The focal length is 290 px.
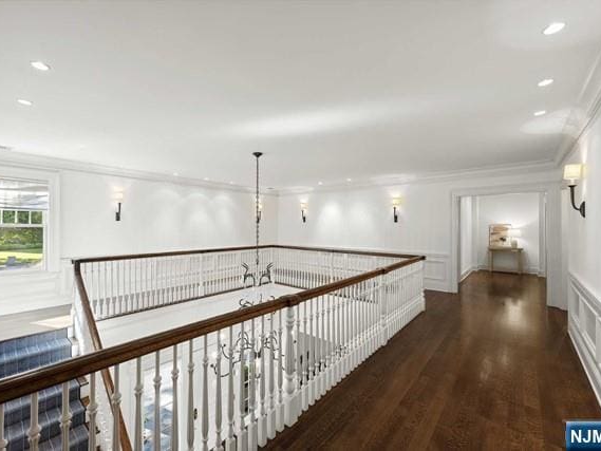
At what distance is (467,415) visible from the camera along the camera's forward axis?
7.74 feet

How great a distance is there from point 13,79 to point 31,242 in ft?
12.6

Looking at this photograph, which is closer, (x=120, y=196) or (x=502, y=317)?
(x=502, y=317)

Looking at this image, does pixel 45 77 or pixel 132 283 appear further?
pixel 132 283

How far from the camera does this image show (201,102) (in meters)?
2.91

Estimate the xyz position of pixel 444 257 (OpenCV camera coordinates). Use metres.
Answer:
(3.18, 0.70, 6.60)

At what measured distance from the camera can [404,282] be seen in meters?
4.44

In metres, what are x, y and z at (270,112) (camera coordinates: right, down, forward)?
(-0.33, -1.23, 3.18)

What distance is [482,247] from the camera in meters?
9.79

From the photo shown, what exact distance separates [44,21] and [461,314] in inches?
234

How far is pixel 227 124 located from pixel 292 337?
2594 millimetres

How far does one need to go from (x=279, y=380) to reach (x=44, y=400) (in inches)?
113

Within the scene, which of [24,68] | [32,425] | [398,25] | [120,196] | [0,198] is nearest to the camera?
[32,425]

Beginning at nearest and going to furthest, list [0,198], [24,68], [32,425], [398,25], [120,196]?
[32,425]
[398,25]
[24,68]
[0,198]
[120,196]

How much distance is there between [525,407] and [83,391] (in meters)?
4.50

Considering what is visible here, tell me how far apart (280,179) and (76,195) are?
4.35 meters

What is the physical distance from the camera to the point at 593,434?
2044 millimetres

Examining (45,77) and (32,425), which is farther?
(45,77)

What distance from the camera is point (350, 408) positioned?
244 cm

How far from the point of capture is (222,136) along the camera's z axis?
403cm

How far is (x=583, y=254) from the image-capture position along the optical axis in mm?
3419

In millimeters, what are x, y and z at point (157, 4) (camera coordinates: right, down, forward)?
(-796, -1230, 1603)

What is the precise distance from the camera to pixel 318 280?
21.1ft
